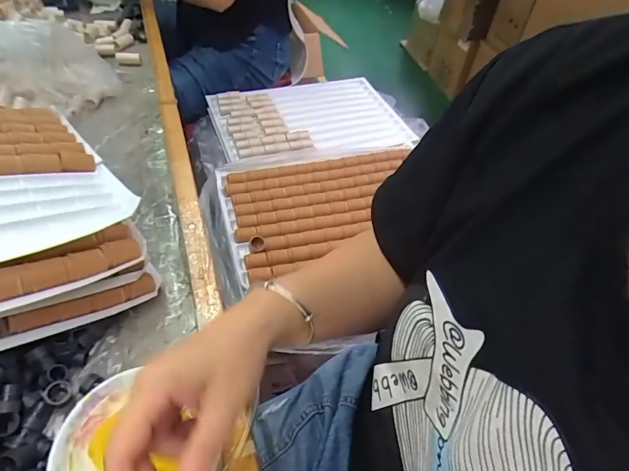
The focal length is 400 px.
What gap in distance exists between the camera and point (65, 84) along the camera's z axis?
0.648 meters

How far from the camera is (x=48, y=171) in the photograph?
1.429 feet

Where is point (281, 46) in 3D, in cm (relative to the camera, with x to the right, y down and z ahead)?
(-9.5, -53.9, 114.7)

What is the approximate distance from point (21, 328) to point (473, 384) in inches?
14.96

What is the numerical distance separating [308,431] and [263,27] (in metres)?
1.007

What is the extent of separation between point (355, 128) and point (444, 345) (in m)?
0.831

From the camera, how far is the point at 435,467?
0.256m

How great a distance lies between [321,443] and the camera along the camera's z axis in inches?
16.82

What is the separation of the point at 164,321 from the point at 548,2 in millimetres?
1344

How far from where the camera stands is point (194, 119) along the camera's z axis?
1104mm

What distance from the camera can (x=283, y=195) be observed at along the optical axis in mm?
762

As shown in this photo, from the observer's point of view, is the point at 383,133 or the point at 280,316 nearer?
the point at 280,316

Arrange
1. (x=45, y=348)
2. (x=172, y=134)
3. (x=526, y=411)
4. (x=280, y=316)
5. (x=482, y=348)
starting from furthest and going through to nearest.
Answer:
1. (x=172, y=134)
2. (x=45, y=348)
3. (x=280, y=316)
4. (x=482, y=348)
5. (x=526, y=411)

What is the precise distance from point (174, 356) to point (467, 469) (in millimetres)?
183

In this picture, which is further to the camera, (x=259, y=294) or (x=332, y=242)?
(x=332, y=242)

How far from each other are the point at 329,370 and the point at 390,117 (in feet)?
2.493

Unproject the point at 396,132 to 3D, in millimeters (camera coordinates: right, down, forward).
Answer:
(206, -258, 1009)

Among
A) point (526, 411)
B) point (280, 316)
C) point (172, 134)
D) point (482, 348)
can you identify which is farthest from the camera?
point (172, 134)

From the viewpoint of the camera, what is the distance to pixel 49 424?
0.369 m

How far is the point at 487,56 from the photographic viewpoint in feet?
6.409

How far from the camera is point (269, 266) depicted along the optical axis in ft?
2.108

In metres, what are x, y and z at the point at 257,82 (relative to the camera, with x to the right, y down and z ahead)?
(-0.162, -0.434, 1.145)

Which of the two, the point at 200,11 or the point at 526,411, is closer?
the point at 526,411
